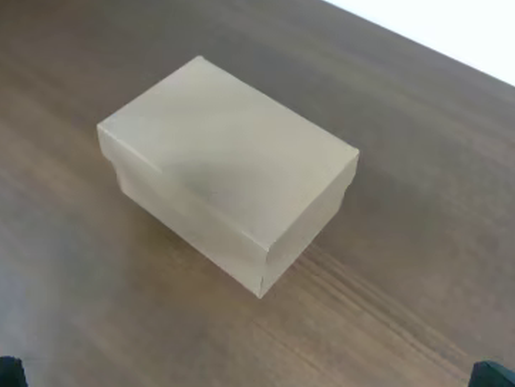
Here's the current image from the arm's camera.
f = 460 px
* **L/R offset from the fingertips to the box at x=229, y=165 (meters; use signs: + is right):** -0.019
* **TCP approach distance the box (meters):** 0.304
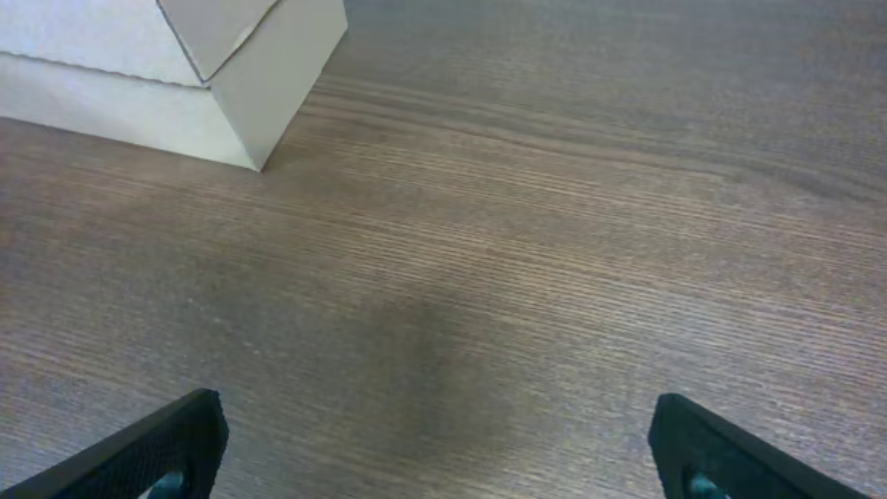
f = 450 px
* **L/R offset from the fingertips to the box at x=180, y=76 (meters; count right as positive):** -0.114
* **TCP approach distance the box (meters):** 0.136
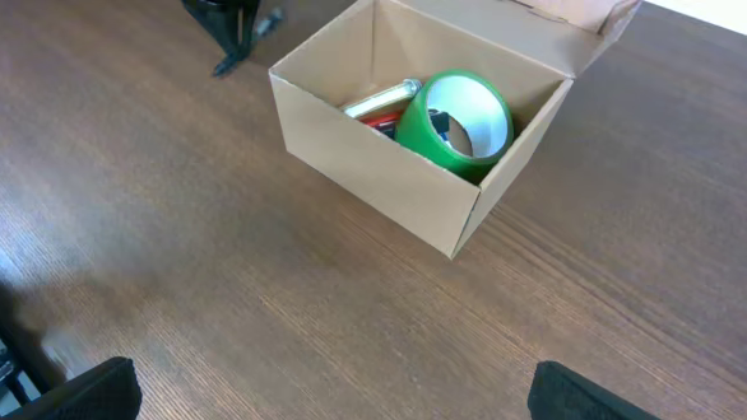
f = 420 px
* **L/R offset from the fingertips to the green tape roll (meters; positive means right):** 0.106
* **TCP approach distance the box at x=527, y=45 (meters):** 0.297
